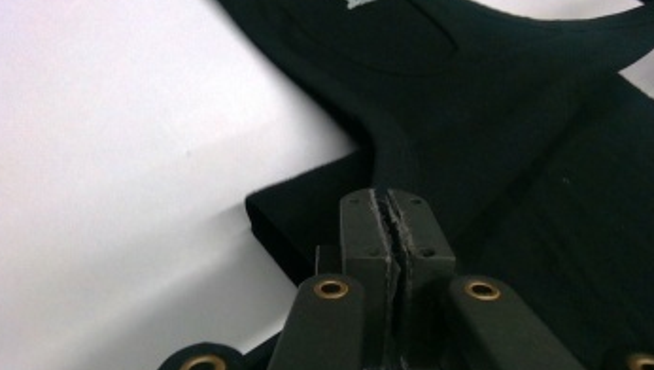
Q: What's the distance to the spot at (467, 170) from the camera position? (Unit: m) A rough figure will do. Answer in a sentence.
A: I'd say 0.23 m.
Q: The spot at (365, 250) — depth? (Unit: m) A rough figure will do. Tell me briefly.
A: About 0.08 m.
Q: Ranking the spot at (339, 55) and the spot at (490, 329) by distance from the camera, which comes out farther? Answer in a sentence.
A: The more distant is the spot at (339, 55).
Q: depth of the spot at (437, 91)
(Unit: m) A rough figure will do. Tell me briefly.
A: Approximately 0.26 m.
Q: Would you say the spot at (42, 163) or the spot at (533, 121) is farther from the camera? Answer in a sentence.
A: The spot at (533, 121) is further.
